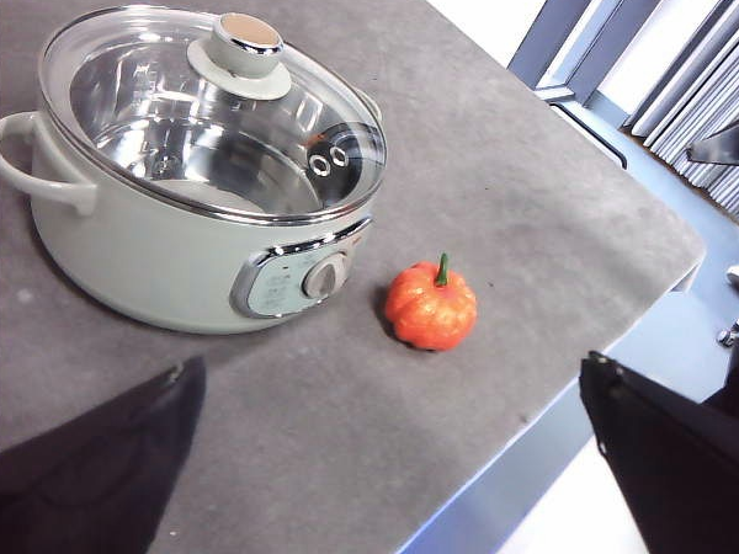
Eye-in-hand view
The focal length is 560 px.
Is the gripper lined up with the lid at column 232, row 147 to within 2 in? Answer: No
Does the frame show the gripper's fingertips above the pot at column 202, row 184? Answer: No
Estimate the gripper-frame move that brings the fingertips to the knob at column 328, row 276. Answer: Left 1.9 in; down 3.1 in; forward 10.0 in
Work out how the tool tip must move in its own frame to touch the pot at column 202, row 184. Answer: Left 6.9 in; down 1.7 in; forward 15.2 in
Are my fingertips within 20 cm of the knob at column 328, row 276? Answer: No
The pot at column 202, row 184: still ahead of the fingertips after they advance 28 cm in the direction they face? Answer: Yes
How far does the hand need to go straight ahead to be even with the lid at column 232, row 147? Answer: About 14.7 in
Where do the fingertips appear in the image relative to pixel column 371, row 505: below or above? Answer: Above
